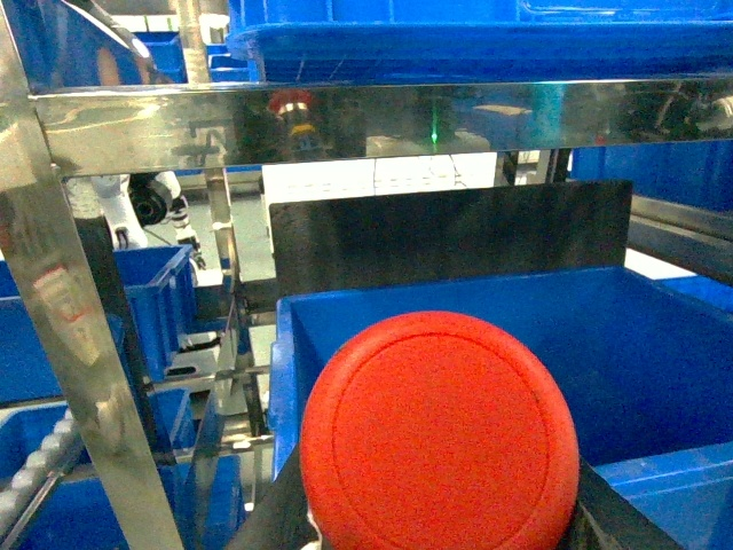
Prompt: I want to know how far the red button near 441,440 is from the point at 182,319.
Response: 951mm

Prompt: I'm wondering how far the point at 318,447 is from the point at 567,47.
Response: 258mm

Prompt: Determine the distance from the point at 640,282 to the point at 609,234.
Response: 82mm

